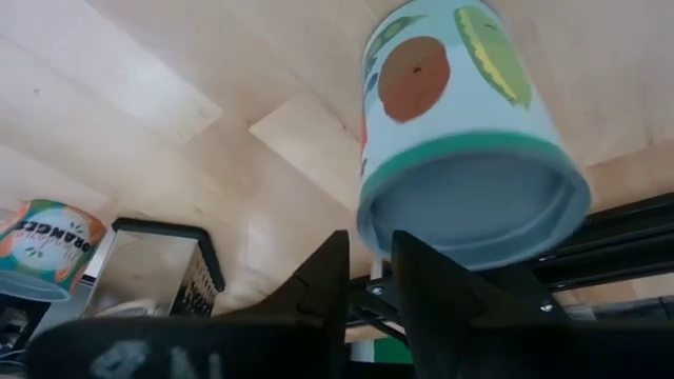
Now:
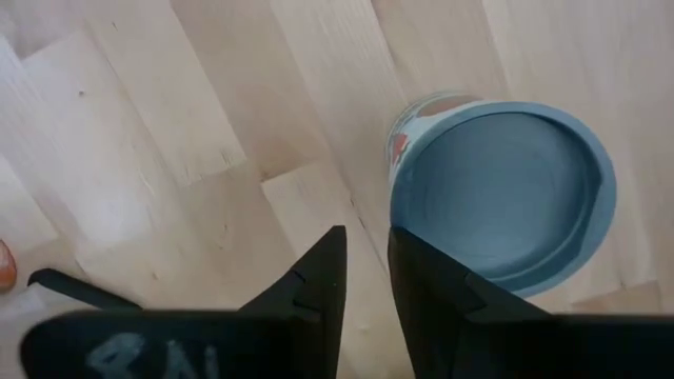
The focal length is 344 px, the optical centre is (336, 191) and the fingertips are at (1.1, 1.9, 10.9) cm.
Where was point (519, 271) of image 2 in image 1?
[510, 231]
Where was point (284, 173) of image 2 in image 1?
[266, 115]
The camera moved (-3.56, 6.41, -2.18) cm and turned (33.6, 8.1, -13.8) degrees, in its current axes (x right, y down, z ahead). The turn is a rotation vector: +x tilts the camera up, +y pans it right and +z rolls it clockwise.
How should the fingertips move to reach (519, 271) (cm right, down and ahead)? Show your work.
In image 1: (510, 231)
Lens distortion: small
Without the rotation = (510, 231) rotated by (-33.6, -8.1, 13.8) degrees = (451, 520)
Disparity in y = 520 − 271 = 249 px
Pixels from centre = 520 − 191 = 329 px
Depth = (focal length × move down − pixels from centre × move ahead) / disparity = (344 × 6.41 − 329 × (-2.18)) / 249 = (2205.04 − (-717.22)) / 249 = 2922.26 / 249 = 11.7 cm
Right of the camera = (x − centre x) × depth / focal length = (519 − 336) × 11.7 / 344 = 6.2 cm
Down from the camera = (y − centre y) × depth / focal length = (271 − 191) × 11.7 / 344 = 2.7 cm
From the fingertips = (right, down, depth) − fingertips = (6.2, 2.7, 11.7) − (1.1, 1.9, 10.9) = (5.1, 0.8, 0.8) cm
Would closing now pinch that exact spot? no
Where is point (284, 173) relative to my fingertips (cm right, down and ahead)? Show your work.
In image 1: (266, 115)
Lens distortion: small
Without the rotation = (266, 115) rotated by (-33.6, -8.1, 13.8) degrees = (206, 300)
Disparity in y = 300 − 173 = 127 px
Pixels from centre = 300 − 191 = 109 px
Depth = (focal length × move down − pixels from centre × move ahead) / disparity = (344 × 6.41 − 109 × (-2.18)) / 127 = (2205.04 − (-237.62)) / 127 = 2442.66 / 127 = 19.2 cm
Right of the camera = (x − centre x) × depth / focal length = (284 − 336) × 19.2 / 344 = -2.9 cm
Down from the camera = (y − centre y) × depth / focal length = (173 − 191) × 19.2 / 344 = -1.0 cm
From the fingertips = (right, down, depth) − fingertips = (-2.9, -1.0, 19.2) − (1.1, 1.9, 10.9) = (-4.0, -2.9, 8.3) cm
Would closing now pinch that exact spot? no
